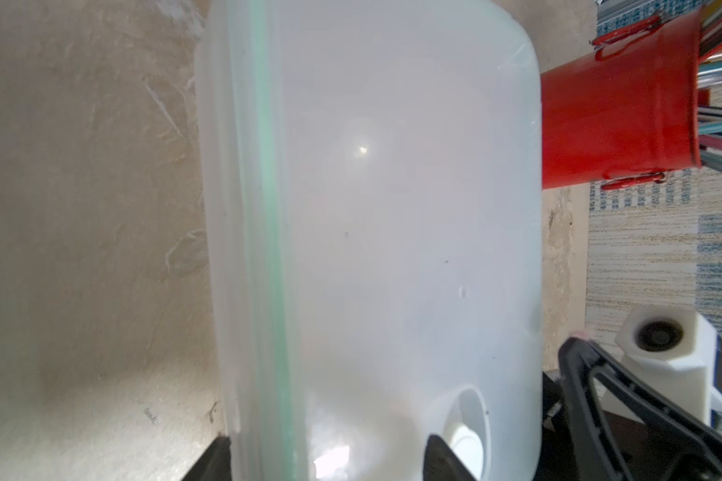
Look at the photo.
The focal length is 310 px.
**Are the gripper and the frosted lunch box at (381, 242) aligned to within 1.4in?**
No

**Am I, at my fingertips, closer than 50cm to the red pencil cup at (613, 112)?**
Yes

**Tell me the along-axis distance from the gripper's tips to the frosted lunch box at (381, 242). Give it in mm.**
35mm

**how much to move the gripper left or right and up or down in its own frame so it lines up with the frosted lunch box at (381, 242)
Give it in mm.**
Right: 17mm / up: 49mm

